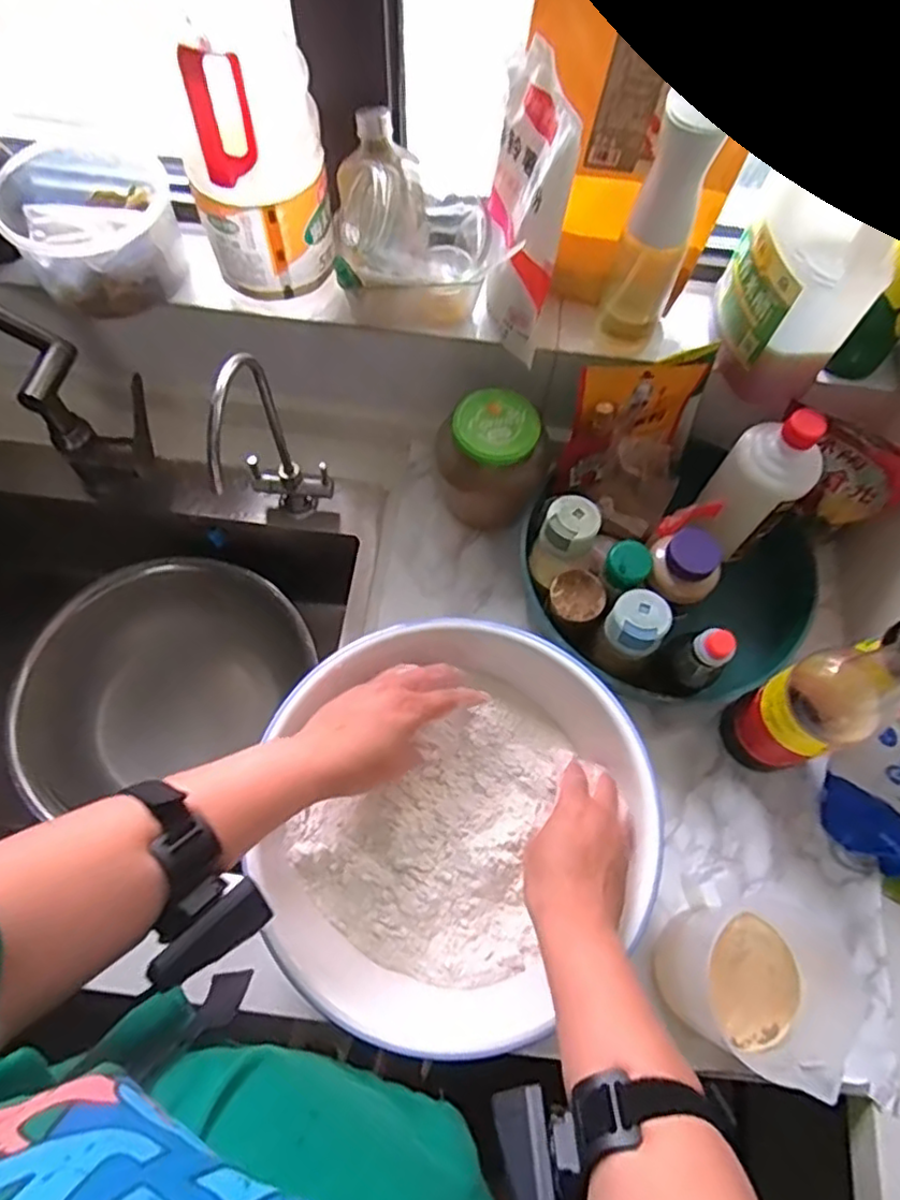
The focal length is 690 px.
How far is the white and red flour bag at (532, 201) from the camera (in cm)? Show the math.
Edges: (551, 48), (498, 339)
Physical span ≈ 24.2 cm
Span in pixels = √((551 - 498)² + (339 - 48)²) = 296 px
Depth = focal length × physical span / span in pixels = 690 × 24.2 / 296 = 56.4 cm
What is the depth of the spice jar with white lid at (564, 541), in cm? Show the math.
Edges: (577, 495), (544, 589)
Physical span ≈ 9.4 cm
Span in pixels = √((577 - 544)² + (589 - 495)²) = 100 px
Depth = focal length × physical span / span in pixels = 690 × 9.4 / 100 = 64.9 cm
